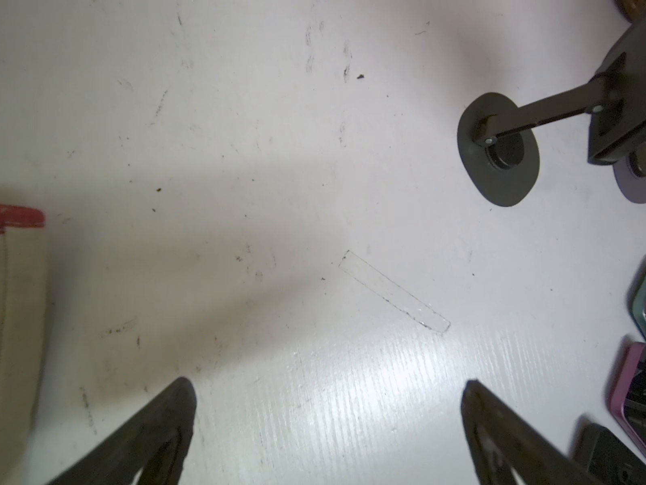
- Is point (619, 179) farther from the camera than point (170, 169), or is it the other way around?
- Point (619, 179)
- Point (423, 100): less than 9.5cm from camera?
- No
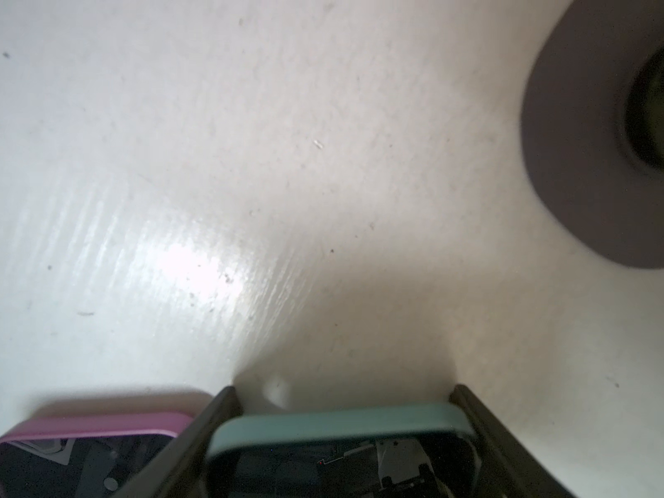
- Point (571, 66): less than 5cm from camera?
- No
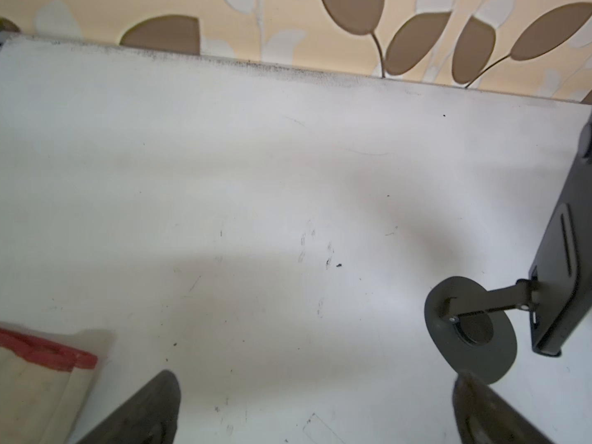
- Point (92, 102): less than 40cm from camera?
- Yes
